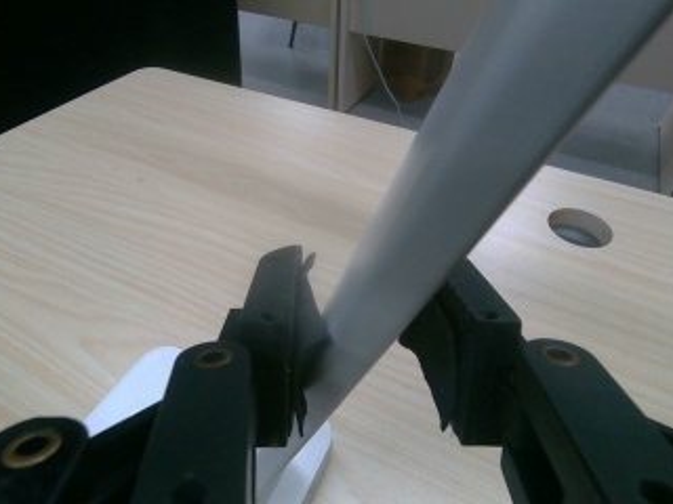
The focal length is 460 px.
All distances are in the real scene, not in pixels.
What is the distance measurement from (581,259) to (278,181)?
25.3cm

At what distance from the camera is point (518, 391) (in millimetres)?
73

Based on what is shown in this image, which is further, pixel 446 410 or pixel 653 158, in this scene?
pixel 653 158

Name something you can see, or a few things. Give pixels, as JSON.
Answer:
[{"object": "grey stem", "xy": [463, 179]}]

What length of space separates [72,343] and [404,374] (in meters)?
0.206

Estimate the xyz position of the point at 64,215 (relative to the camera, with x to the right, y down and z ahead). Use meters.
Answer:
(-0.224, -0.030, 0.364)

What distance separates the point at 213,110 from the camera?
0.500 metres

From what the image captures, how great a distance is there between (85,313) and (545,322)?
0.303 meters

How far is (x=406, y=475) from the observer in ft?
0.754

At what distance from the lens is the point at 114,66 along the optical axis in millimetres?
960

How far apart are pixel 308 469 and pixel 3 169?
15.60 inches

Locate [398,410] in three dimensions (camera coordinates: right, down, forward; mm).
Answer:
(34, 88, 255)

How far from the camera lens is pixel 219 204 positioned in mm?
381

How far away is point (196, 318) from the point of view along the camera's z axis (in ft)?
0.967

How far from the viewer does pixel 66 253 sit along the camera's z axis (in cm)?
33.3

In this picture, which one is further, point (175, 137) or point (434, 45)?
point (434, 45)

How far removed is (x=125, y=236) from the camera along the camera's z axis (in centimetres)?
35.0

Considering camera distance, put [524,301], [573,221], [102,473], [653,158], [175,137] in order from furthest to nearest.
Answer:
[653,158], [175,137], [573,221], [524,301], [102,473]
